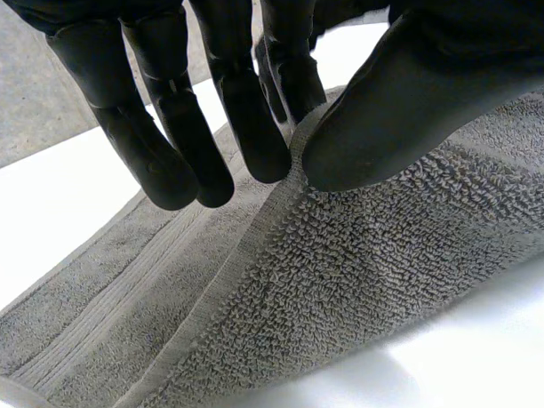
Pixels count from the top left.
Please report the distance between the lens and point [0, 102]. 22.2 inches
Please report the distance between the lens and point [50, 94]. 23.7 inches
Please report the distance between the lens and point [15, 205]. 17.4 inches
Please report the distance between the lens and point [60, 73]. 23.7 inches
